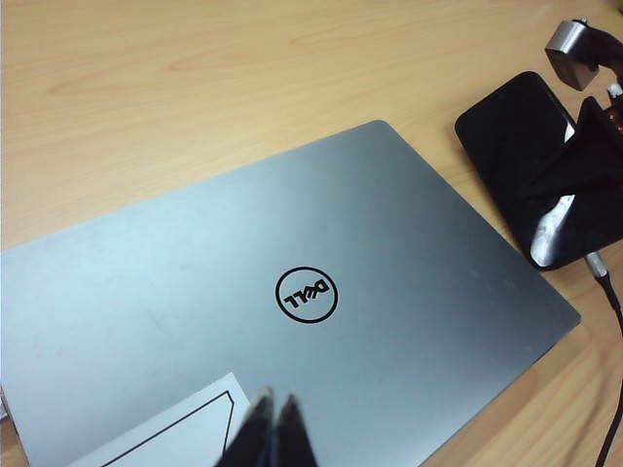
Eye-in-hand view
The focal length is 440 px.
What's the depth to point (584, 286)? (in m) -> About 0.352 meters
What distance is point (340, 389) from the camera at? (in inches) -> About 9.8 inches
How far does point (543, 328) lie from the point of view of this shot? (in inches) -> About 11.7 inches
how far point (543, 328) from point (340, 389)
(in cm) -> About 15.0 centimeters
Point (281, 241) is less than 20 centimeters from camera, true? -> No
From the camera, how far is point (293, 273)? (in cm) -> About 28.6 centimeters
